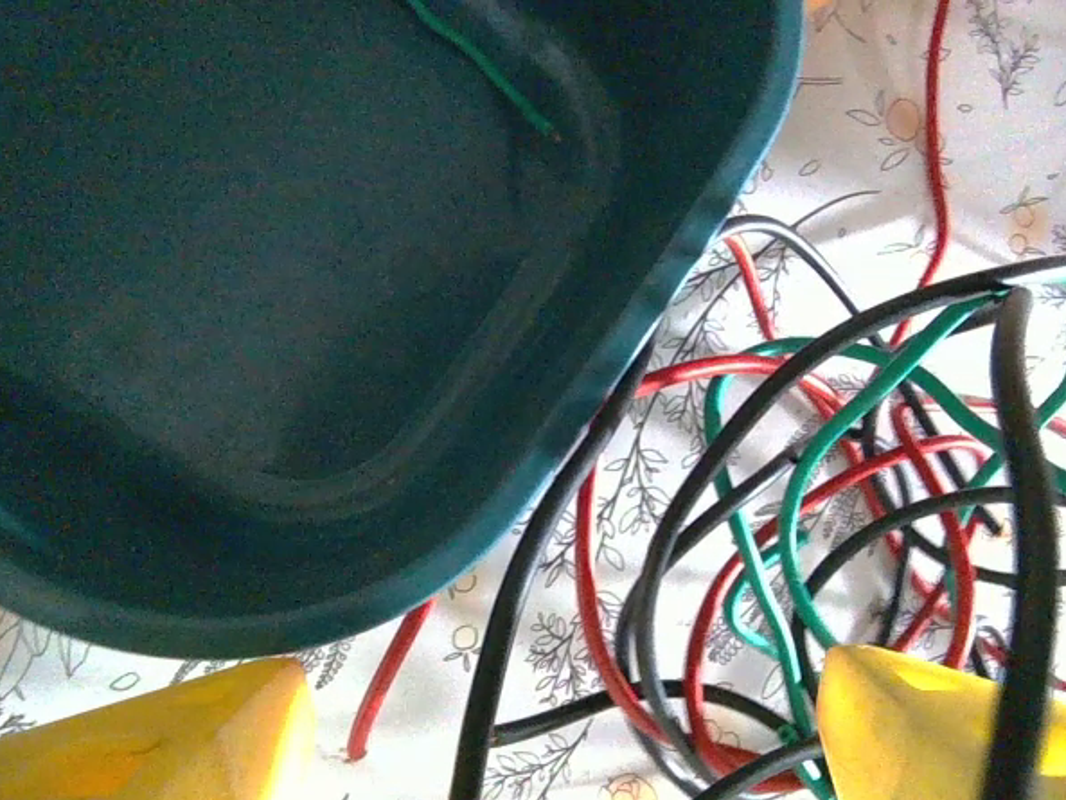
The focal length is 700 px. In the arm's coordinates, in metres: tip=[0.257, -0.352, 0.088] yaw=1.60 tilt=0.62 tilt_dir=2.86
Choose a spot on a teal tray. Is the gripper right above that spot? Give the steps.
Teal tray: at (311, 306)
Where the gripper would land: (497, 622)
Gap right in the image ~ -0.043 m
Gap up in the image ~ 0.071 m
Image right, in the arm's axes = (cos(yaw), sin(yaw)) = (cos(1.60), sin(1.60)) = (-0.029, 1.000)
Image up, in the arm's axes = (-sin(yaw), cos(yaw)) = (-1.000, -0.029)
Move = gap right * image right + gap up * image up = -0.043 * (-0.029, 1.000) + 0.071 * (-1.000, -0.029) = (-0.070, -0.045) m
Target = tip + move = (0.257, -0.352) + (-0.070, -0.045) = (0.187, -0.397) m
Length of the move = sqrt((-0.070)**2 + (-0.045)**2) = 0.083 m
Lined up (within 0.02 m)? 0.083 >= 0.02, so no
